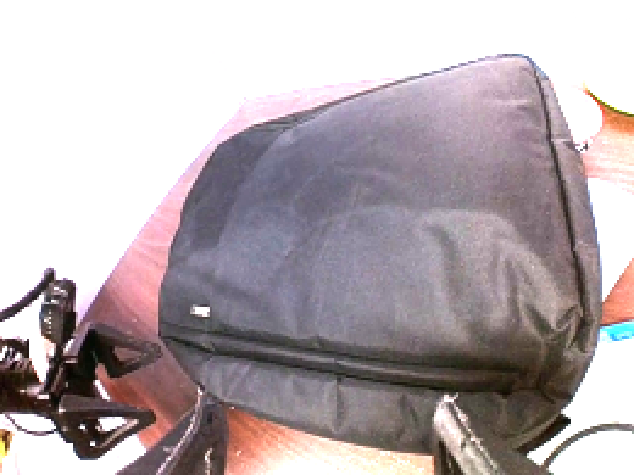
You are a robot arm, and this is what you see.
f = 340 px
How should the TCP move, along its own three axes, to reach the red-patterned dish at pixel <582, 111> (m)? Right by 0.293 metres / up by 0.103 metres / forward by 0.256 metres
